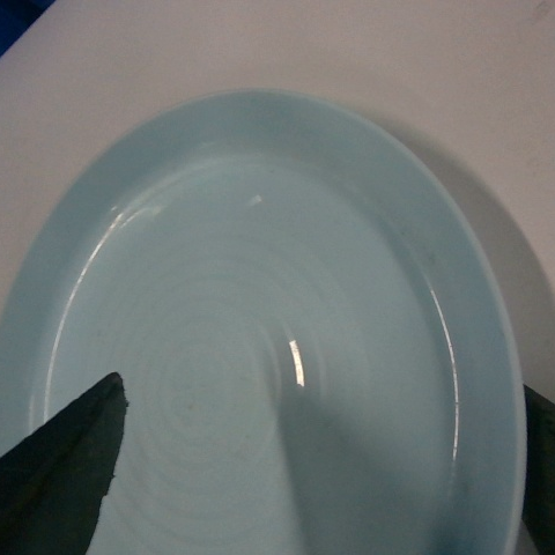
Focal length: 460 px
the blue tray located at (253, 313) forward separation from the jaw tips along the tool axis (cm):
3.9
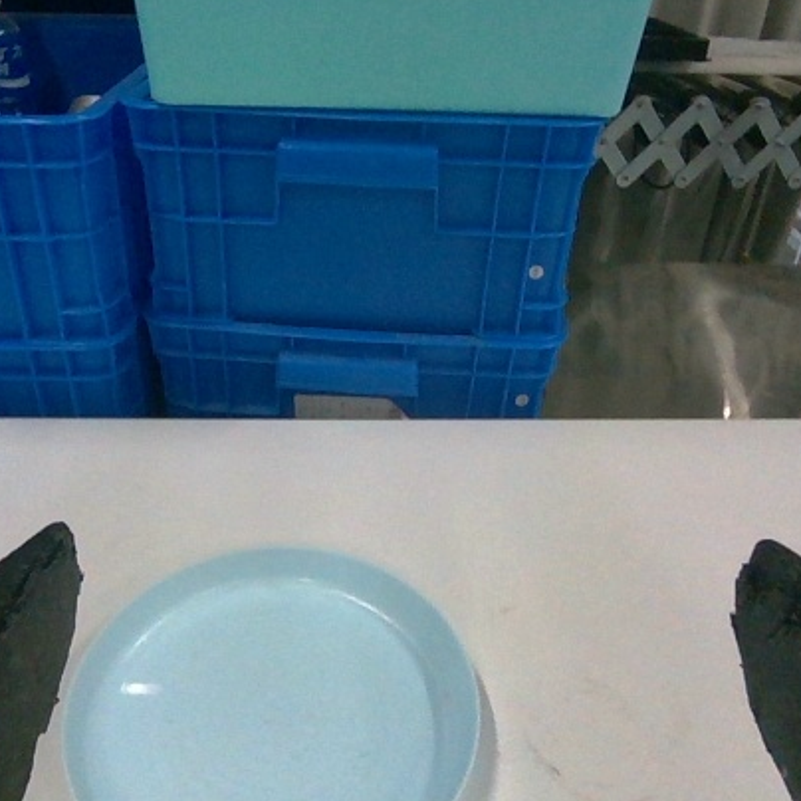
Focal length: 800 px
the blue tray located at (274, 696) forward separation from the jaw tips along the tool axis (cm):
16.8
